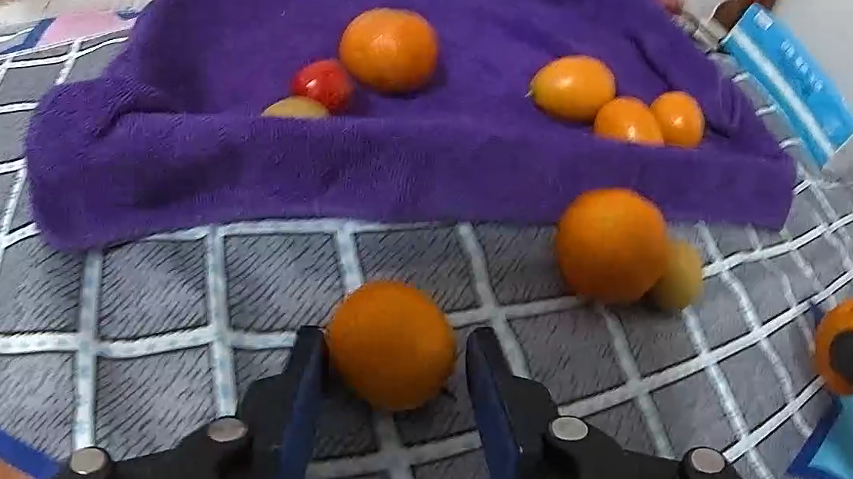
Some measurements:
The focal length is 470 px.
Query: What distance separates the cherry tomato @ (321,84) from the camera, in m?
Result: I'd say 0.165 meters.
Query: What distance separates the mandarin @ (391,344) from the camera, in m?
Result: I'd say 0.105 meters.
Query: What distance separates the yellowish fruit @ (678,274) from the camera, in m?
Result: I'd say 0.147 meters.
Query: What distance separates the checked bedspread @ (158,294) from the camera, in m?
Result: I'd say 0.124 meters.
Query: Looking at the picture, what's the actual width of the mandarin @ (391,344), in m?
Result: It's about 0.029 meters across.
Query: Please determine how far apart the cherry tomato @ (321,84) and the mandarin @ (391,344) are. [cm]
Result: Roughly 10.1 centimeters in a straight line.
